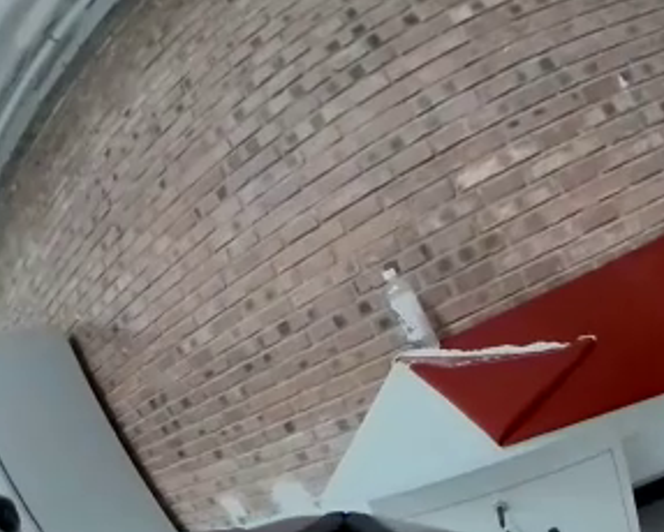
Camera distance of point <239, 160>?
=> approx. 1083 millimetres
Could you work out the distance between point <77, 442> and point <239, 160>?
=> approx. 1252 millimetres
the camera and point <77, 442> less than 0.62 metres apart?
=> no
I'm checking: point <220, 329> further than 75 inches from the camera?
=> no
